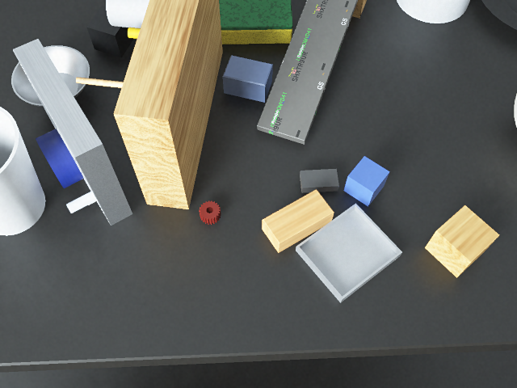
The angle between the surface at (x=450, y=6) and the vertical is 0°.
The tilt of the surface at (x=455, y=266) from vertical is 0°.
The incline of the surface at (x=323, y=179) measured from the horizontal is 0°.
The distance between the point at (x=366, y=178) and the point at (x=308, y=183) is 6 cm.
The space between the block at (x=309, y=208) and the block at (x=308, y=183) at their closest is 1 cm.
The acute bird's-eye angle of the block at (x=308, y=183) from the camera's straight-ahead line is 86°.
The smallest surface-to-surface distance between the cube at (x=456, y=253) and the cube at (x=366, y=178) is 7 cm.
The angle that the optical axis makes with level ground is 62°.
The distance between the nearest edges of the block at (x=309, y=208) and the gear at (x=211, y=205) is 4 cm.
